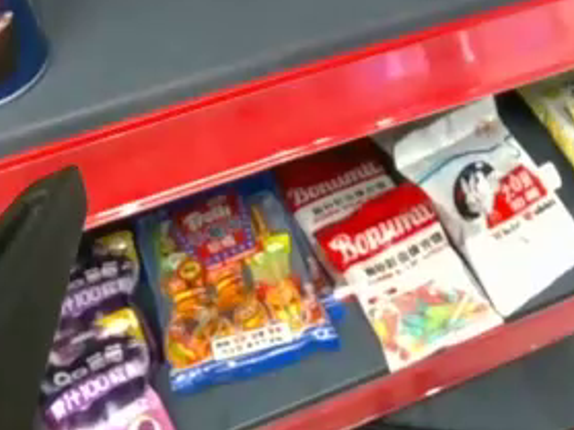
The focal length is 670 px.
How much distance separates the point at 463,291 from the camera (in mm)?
674

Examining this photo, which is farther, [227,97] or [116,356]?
[116,356]

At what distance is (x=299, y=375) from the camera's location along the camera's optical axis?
63.6 cm

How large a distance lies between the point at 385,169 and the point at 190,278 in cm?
25.1

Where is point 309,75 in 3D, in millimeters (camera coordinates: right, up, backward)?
(10, 62, -301)

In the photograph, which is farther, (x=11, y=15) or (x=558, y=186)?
(x=558, y=186)

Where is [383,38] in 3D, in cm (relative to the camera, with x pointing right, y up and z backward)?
(4.5, 8.1, -30.9)

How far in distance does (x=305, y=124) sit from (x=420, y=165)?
0.44 meters

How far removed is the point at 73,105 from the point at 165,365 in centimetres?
40.0

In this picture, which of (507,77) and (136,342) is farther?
(136,342)

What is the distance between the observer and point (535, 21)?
0.32m

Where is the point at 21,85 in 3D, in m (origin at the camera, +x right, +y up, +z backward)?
(-0.114, 0.056, -0.291)

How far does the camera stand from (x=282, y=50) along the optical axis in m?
0.30

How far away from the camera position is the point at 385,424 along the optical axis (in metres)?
1.00

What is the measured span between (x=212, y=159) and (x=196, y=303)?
373 millimetres

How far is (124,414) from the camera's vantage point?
60.9 centimetres

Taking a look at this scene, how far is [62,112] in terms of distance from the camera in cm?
28.4

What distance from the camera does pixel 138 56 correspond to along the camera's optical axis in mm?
303

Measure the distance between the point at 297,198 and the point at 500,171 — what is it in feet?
0.73

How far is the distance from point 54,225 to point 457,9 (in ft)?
0.83

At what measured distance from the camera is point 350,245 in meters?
0.69
